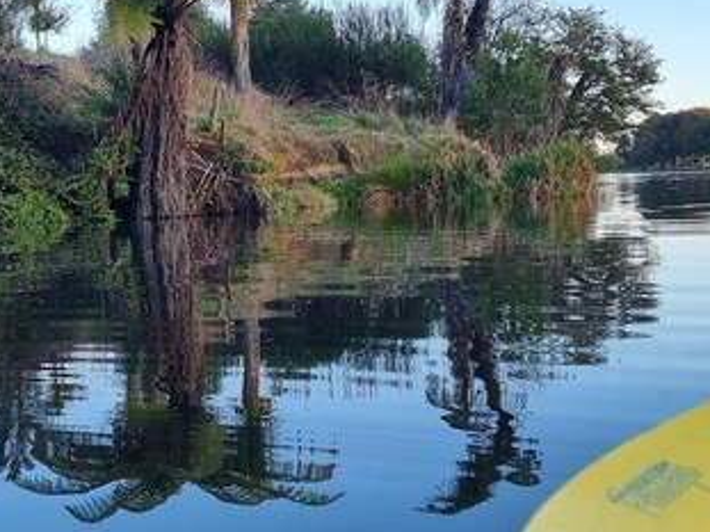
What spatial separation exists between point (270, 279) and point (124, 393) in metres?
4.92

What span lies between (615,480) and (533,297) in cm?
651

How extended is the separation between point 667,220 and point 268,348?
13130 millimetres

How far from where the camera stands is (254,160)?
20284 mm

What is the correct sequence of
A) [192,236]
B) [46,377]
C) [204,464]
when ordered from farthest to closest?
[192,236], [46,377], [204,464]

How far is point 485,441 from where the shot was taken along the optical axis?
14.1 ft

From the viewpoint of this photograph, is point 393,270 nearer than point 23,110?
Yes

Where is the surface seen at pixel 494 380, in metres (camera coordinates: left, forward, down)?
(-0.67, 5.35, 0.56)

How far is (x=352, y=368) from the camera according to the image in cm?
576

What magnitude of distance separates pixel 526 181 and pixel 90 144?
10627 mm

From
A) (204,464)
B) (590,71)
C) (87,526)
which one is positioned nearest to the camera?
(87,526)

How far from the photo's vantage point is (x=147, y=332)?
699 centimetres

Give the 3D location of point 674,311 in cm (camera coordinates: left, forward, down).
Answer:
(-212, 740, 30)

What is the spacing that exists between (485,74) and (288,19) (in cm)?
815

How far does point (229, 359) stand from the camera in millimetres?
6013

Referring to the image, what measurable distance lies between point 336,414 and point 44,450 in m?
1.31

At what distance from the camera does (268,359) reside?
237 inches

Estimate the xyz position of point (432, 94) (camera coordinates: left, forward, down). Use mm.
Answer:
(-2468, 35231, -5628)

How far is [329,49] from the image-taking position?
1363 inches

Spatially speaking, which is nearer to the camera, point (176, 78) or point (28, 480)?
point (28, 480)

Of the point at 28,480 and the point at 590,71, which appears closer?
the point at 28,480

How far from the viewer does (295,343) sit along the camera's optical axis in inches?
256

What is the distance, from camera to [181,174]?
18463mm
